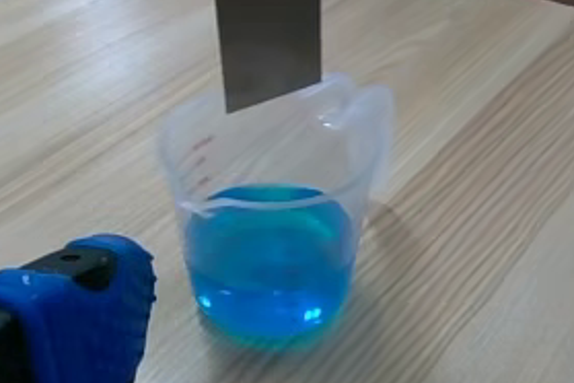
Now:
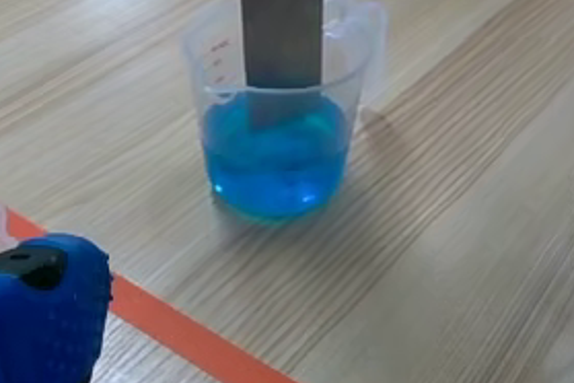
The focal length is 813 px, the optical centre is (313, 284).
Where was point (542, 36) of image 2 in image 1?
[559, 107]
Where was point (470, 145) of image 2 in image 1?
[491, 239]
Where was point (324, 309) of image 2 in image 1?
out of view
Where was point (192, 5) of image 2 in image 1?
[174, 86]
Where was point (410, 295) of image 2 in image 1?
out of view
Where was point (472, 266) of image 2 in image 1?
out of view
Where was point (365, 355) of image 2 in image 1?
out of view
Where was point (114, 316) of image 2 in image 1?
out of view
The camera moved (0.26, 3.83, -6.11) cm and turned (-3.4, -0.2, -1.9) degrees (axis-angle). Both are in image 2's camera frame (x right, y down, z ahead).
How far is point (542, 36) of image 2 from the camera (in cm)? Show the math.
In image 1: (559, 107)
Lens distortion: small
Without the rotation = (559, 107) rotated by (3.4, 0.2, 1.9) degrees = (572, 64)
Disparity in x = 572 - 542 = 30 px
Pixels from centre = 572 - 313 = 259 px
Depth = (focal length × move right - pixels from centre × move ahead) / disparity = (813 × 0.26 - 259 × (-6.11)) / 30 = (211.38 - (-1582.49)) / 30 = 1793.87 / 30 = 59.8 cm
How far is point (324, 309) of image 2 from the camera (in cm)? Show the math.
In image 1: out of view, so can't triangulate
Estimated depth ≈ 39.0 cm
